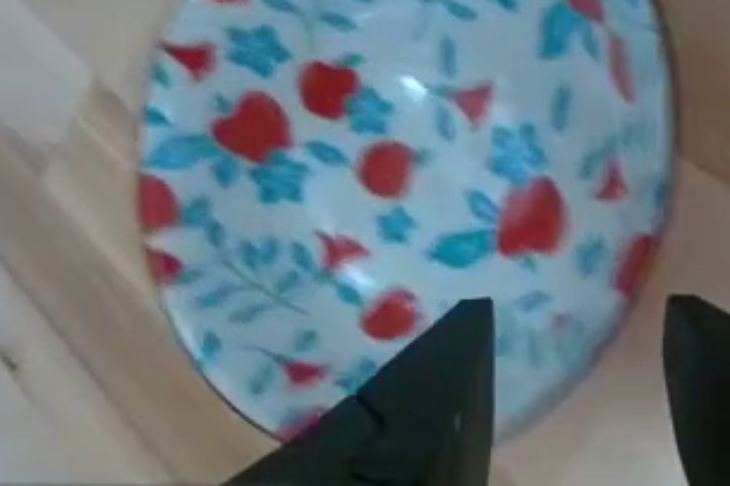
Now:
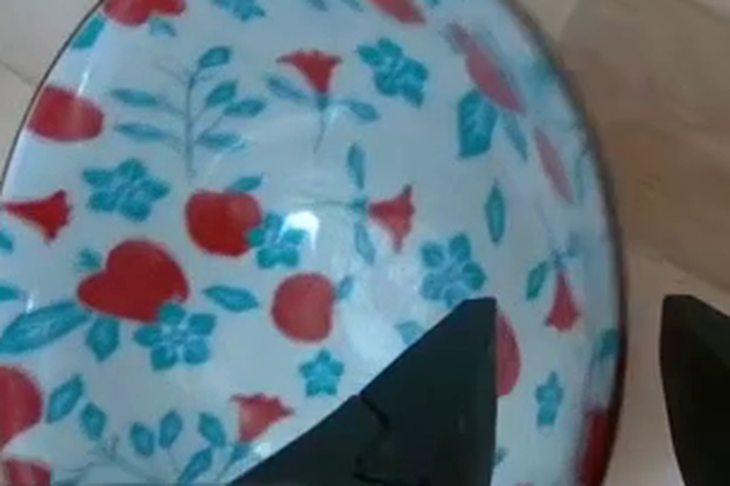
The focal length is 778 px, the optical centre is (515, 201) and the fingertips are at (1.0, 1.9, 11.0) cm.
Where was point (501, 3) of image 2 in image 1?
out of view
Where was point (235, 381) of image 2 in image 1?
[324, 221]
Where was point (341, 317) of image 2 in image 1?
[417, 180]
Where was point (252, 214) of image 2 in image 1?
[352, 86]
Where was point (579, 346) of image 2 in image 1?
[624, 216]
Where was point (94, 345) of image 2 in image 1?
[219, 174]
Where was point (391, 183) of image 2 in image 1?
[475, 73]
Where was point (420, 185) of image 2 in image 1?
[499, 77]
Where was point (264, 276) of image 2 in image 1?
[355, 139]
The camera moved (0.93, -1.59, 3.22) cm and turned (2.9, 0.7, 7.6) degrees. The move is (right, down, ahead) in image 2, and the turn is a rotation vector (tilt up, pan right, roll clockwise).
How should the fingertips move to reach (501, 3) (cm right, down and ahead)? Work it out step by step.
In image 1: out of view, so can't triangulate
Depth ≈ 10.2 cm
Right of the camera = (x - centre x) * depth / focal length = (501 - 515) * 10.2 / 778 = -0.2 cm
Down from the camera = (y - centre y) * depth / focal length = (3 - 201) * 10.2 / 778 = -2.6 cm
From the fingertips = (right, down, depth) - fingertips = (-0.2, -2.6, 10.2) - (1.0, 1.9, 11.0) = (-1.2, -4.5, -0.8) cm
Between the fingers? no
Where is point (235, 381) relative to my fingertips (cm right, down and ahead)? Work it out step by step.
In image 1: (324, 221)
Lens distortion: small
Without the rotation = (324, 221) rotated by (-2.9, -0.7, -7.6) degrees = (320, 286)
Disparity in y = 286 - 381 = -95 px
Pixels from centre = 286 - 201 = 85 px
Depth = (focal length * move down - pixels from centre * move ahead) / disparity = (778 * (-1.59) - 85 * 3.22) / (-95) = (-1237.02 - 273.7) / (-95) = -1510.72 / (-95) = 15.9 cm
Right of the camera = (x - centre x) * depth / focal length = (235 - 515) * 15.9 / 778 = -5.7 cm
Down from the camera = (y - centre y) * depth / focal length = (381 - 201) * 15.9 / 778 = 3.7 cm
From the fingertips = (right, down, depth) - fingertips = (-5.7, 3.7, 15.9) - (1.0, 1.9, 11.0) = (-6.7, 1.8, 4.9) cm
Between the fingers? no
